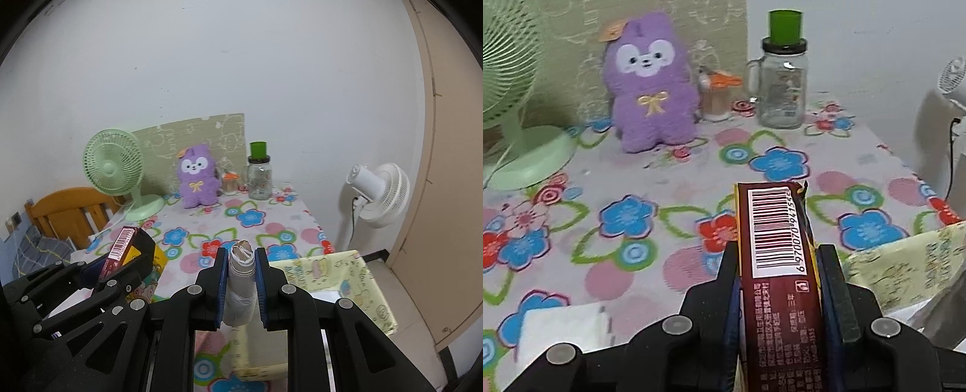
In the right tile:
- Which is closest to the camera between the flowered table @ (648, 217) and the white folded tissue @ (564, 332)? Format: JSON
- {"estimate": "white folded tissue"}
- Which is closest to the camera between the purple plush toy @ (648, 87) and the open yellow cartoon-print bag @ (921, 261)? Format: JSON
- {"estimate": "open yellow cartoon-print bag"}
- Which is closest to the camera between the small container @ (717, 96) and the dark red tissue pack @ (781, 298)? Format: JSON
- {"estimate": "dark red tissue pack"}
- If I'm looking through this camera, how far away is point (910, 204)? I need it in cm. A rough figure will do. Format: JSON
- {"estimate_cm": 45}
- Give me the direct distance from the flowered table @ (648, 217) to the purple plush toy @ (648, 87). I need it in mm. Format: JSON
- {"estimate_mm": 208}
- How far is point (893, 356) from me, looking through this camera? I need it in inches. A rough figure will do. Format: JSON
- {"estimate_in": 3}
